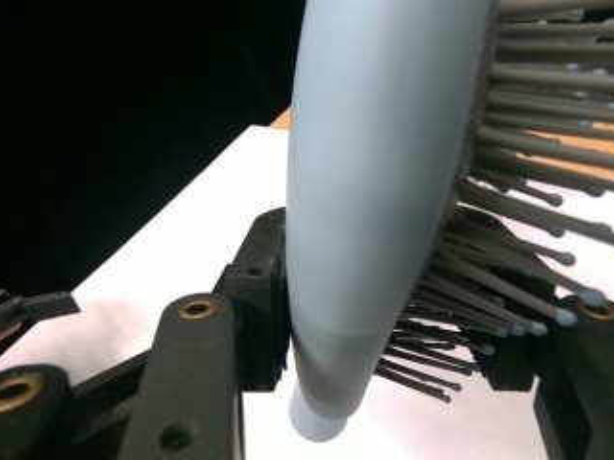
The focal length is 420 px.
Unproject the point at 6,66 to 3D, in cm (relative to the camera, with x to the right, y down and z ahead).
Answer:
(-63.3, -34.8, 92.9)

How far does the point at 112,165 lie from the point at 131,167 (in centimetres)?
5.0

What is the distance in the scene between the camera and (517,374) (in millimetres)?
79

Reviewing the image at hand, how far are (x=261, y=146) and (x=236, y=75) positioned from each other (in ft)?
2.916

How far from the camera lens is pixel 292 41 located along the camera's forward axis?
1487 mm

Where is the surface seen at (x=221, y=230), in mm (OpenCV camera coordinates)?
(-96, 1, 483)

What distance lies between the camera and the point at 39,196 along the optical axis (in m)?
1.026

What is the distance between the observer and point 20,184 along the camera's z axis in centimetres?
99.4

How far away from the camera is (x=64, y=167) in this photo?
104.9 centimetres

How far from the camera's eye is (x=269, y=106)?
1.496m

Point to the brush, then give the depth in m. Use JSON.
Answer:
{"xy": [365, 173], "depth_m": 0.049}

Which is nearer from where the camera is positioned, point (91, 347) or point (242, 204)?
point (91, 347)

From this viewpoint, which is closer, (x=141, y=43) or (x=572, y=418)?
(x=572, y=418)

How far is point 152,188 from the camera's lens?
1.227 meters

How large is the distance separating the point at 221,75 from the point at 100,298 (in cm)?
99.8

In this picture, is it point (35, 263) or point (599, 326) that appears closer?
point (599, 326)

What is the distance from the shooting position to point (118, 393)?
0.068 meters

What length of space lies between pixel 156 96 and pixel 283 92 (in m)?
0.493
